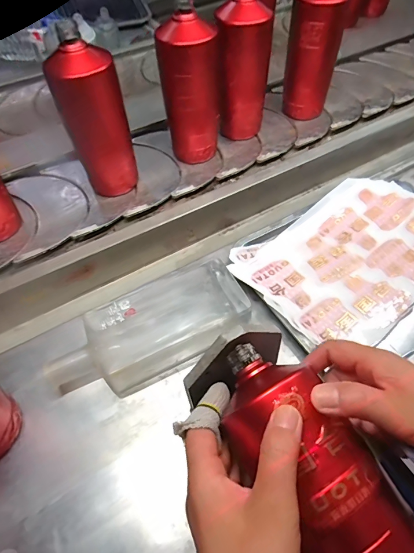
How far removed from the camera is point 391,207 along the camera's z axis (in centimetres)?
53.2

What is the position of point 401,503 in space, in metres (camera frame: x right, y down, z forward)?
(0.127, 0.148, 0.236)

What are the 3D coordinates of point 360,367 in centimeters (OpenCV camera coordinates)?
(11.5, 6.8, 26.9)

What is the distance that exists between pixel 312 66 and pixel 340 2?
3.50 inches

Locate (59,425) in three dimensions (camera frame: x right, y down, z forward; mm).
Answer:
(-157, 158, 388)

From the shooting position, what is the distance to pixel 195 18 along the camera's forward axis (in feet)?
1.500

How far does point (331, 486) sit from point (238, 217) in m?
0.417

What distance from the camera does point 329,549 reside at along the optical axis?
22.7 centimetres

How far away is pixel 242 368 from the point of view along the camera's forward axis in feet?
0.945

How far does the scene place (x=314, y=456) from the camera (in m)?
0.226

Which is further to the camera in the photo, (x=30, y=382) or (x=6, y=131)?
(x=6, y=131)

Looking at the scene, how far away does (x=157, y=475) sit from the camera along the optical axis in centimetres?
34.5

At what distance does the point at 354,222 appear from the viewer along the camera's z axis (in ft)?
1.726

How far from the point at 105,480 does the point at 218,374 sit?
16.4cm

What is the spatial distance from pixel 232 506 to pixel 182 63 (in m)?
0.499

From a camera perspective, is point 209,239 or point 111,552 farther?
point 209,239

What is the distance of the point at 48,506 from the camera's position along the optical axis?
34.3 cm

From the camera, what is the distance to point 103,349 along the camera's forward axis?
37.6 cm

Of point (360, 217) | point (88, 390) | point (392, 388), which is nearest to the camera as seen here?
point (392, 388)

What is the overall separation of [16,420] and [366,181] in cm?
56.5

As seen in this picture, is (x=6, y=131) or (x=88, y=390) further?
(x=6, y=131)

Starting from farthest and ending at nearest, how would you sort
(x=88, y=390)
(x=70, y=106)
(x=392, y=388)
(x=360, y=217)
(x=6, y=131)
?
(x=6, y=131) → (x=360, y=217) → (x=70, y=106) → (x=88, y=390) → (x=392, y=388)

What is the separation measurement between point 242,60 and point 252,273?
0.327 meters
